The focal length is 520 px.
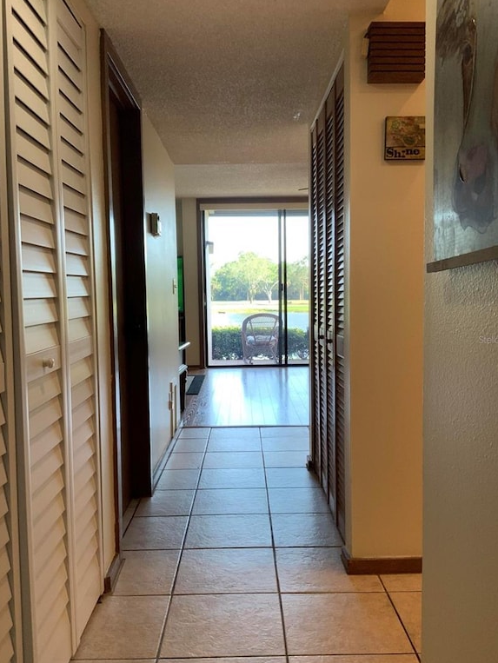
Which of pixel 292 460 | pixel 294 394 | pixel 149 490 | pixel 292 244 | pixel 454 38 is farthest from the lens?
pixel 292 244

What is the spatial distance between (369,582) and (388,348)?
946mm

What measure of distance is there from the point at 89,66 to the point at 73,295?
2.90 ft

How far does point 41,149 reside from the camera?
139cm

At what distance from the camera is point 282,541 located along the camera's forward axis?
2.39 meters

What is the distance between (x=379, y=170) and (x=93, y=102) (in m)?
1.13

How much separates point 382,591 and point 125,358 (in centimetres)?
174

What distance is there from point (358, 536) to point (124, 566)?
100 centimetres

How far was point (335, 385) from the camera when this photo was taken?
2496 millimetres

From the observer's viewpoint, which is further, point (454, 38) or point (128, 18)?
point (128, 18)

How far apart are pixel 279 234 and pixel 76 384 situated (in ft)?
21.4

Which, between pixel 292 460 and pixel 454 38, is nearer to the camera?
pixel 454 38

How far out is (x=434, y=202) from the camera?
1.09m

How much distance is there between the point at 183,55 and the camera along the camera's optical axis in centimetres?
229

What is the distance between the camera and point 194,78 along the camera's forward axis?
2.53 m

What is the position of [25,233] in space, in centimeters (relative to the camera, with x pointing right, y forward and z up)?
(-55, 128, 24)

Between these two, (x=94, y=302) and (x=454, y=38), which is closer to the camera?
(x=454, y=38)

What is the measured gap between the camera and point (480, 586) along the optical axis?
89 centimetres

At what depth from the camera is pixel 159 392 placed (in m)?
3.41

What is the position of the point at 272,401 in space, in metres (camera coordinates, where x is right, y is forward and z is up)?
(0.25, 5.53, -0.75)

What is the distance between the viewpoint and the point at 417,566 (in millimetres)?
2132

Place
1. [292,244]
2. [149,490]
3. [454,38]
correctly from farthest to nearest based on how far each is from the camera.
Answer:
[292,244] > [149,490] > [454,38]

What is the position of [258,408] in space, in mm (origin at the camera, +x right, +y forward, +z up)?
(95, 5150, -775)
